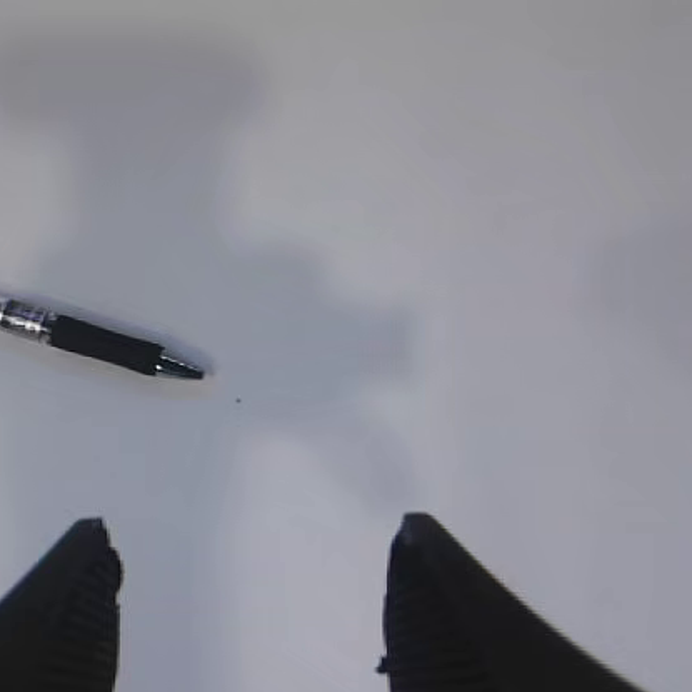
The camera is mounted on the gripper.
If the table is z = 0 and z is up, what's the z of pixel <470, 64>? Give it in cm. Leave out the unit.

0.0

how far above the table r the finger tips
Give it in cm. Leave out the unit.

16.6

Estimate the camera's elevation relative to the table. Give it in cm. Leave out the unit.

28.8

